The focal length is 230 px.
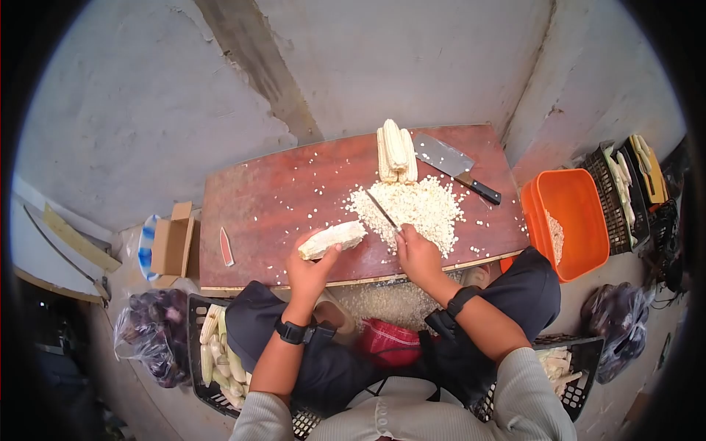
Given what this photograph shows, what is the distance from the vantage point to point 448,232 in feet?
1.673

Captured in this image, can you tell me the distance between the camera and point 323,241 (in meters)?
0.352

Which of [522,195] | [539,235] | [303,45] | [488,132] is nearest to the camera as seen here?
[303,45]

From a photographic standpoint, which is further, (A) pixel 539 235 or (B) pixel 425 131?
(B) pixel 425 131

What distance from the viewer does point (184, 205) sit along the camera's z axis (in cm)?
77.5

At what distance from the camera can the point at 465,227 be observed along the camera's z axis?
1.671 feet

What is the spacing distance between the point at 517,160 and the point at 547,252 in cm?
33.3

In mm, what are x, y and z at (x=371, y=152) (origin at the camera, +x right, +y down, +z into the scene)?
(51, -187, 590)

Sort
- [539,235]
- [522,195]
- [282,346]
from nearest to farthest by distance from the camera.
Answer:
[282,346]
[539,235]
[522,195]

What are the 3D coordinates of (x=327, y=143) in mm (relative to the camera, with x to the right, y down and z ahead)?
(-73, -226, 618)

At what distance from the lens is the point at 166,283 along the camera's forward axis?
2.323ft

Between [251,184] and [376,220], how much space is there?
387mm

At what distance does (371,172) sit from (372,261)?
22.7cm

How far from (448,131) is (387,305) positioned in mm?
603

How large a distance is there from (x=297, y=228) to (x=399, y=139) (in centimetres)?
33.4

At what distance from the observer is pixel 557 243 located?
22.90 inches

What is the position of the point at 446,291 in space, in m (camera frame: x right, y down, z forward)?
(0.168, 0.124, 0.368)

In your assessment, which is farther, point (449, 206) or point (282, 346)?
point (449, 206)

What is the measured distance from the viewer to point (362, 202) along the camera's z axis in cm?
55.3

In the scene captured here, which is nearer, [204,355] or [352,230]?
[352,230]

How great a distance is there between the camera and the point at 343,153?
603mm

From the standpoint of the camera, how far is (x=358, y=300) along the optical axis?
0.761 m

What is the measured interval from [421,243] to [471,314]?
0.160 m
